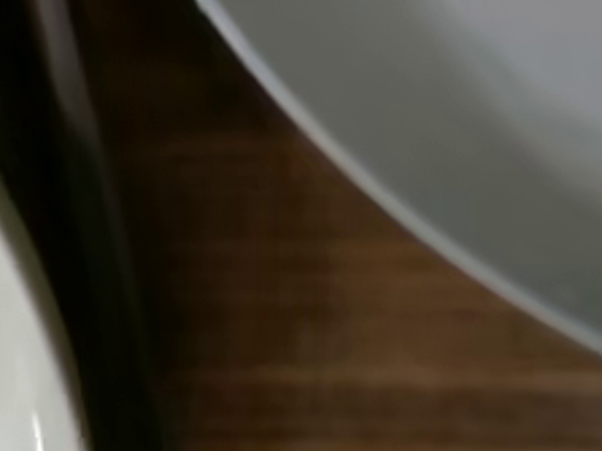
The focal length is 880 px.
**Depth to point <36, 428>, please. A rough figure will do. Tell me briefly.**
Looks like 104 millimeters.

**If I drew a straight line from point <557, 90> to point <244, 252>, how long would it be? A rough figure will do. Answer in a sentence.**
It's about 37 millimeters.

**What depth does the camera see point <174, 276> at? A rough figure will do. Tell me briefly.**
About 105 millimeters from the camera.

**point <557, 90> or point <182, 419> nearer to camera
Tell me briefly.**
point <557, 90>

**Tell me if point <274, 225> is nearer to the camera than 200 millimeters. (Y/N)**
Y

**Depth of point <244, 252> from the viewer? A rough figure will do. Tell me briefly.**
About 104 millimeters.

